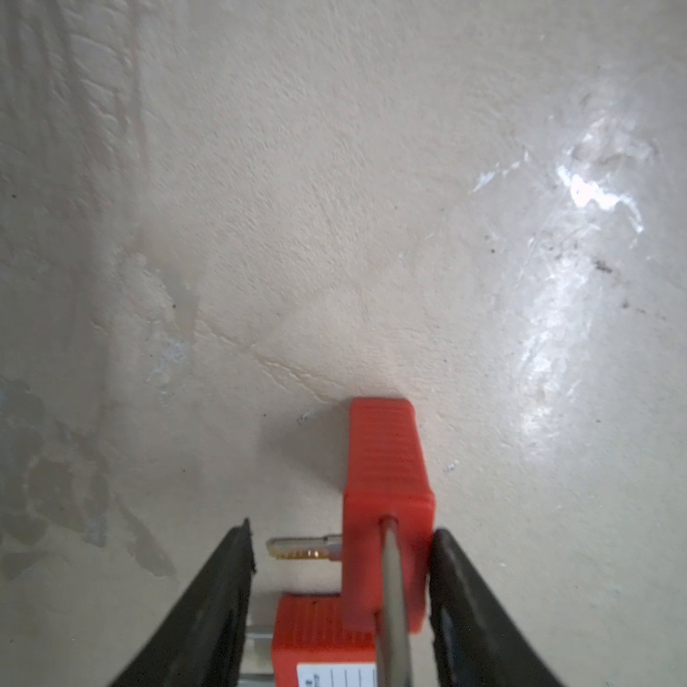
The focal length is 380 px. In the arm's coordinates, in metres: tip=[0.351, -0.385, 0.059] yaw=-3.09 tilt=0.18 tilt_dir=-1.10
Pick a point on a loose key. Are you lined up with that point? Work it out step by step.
Loose key: at (300, 547)
Where the gripper would land: (337, 554)
Gap right in the image ≈ -0.017 m
Gap up in the image ≈ -0.040 m
Image right, in the arm's axes = (cos(yaw), sin(yaw)) = (cos(-3.09), sin(-3.09)) = (-0.999, -0.052)
Image up, in the arm's axes = (-sin(yaw), cos(yaw)) = (0.052, -0.999)
Move = gap right × image right + gap up × image up = -0.017 × (-0.999, -0.052) + (-0.040) × (0.052, -0.999) = (0.015, 0.041) m
Goal = tip + move = (0.351, -0.385) + (0.015, 0.041) = (0.366, -0.344) m
Length of the move = √(0.015² + 0.041²) = 0.044 m
Lined up (within 0.02 m)? 0.044 ≥ 0.02, so no
